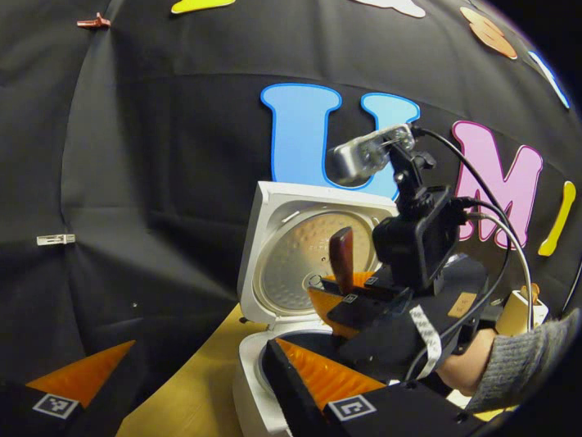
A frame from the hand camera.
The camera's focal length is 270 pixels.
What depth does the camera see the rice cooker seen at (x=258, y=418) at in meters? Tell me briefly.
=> Close to 0.223m.
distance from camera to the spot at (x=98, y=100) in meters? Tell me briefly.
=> Looks like 0.469m.
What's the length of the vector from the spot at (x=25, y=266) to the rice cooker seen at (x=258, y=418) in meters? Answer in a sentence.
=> It's about 0.575m.
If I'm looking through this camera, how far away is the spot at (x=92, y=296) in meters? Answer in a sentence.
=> It's 0.514m away.
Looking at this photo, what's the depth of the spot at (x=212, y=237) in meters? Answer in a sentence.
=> It's roughly 0.615m from the lens.
